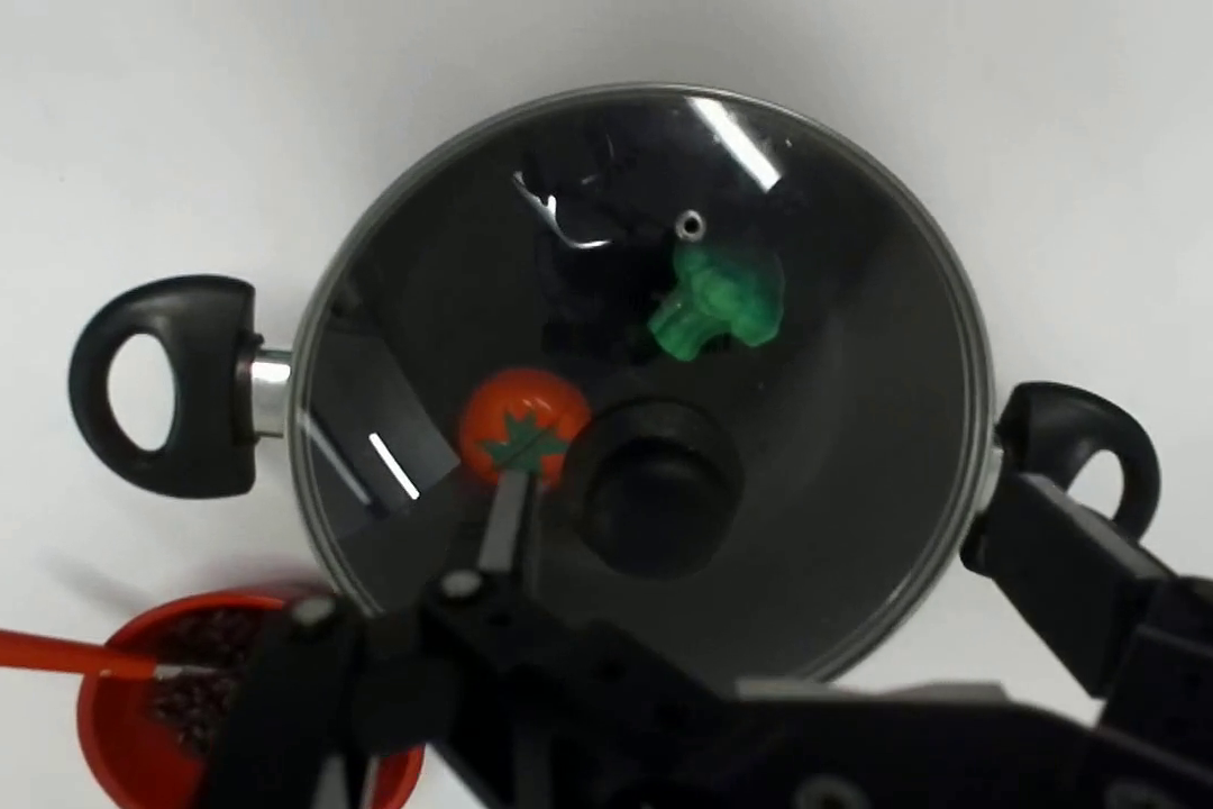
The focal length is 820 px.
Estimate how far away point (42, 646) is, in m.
0.346
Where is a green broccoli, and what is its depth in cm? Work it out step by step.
Location: (723, 297)
Endpoints: (662, 301), (783, 301)
Apparent size = 783 - 662 = 121 px
Physical size ≈ 5.1 cm
Distance = focal length * physical size / apparent size = 820 * 5.1 / 121 = 34.6 cm
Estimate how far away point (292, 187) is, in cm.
35.8
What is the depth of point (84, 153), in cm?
34.9
